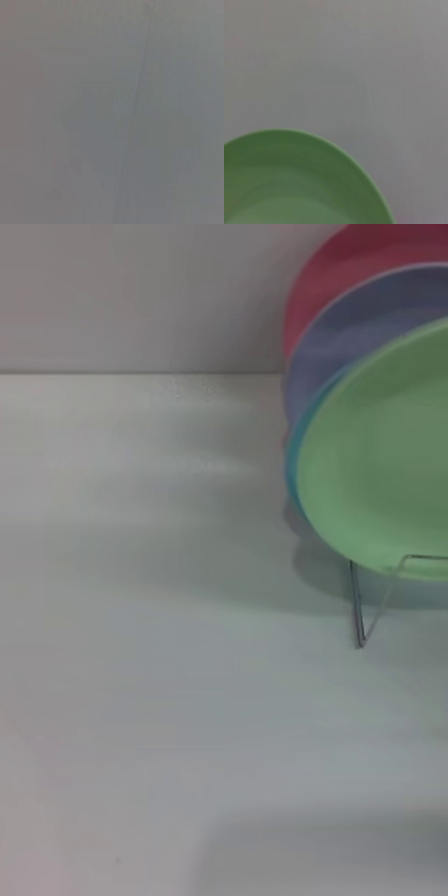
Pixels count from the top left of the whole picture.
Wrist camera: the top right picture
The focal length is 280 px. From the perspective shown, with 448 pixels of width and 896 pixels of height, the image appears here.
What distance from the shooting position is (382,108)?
36.4cm

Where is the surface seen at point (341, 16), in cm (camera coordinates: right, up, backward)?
(0.7, 12.6, -37.6)

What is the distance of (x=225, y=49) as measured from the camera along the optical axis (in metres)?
0.396

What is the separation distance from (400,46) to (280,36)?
0.162 m

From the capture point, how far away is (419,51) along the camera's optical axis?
371 millimetres

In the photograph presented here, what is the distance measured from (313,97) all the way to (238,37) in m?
0.138

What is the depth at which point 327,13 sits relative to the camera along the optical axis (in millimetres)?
377

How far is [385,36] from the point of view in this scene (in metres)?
0.373

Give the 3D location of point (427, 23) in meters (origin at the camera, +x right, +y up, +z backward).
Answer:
(0.117, 0.113, -0.369)

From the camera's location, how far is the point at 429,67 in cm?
36.8

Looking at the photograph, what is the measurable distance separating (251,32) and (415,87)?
23.4 cm

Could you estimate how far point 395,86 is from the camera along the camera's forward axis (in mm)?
367

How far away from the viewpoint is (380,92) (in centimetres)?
36.7

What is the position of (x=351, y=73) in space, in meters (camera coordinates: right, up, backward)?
(0.021, 0.051, -0.374)

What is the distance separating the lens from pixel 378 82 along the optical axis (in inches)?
14.51

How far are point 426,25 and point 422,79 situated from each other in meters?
0.070

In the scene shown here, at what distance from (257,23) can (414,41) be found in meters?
0.212

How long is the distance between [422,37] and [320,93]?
150 millimetres
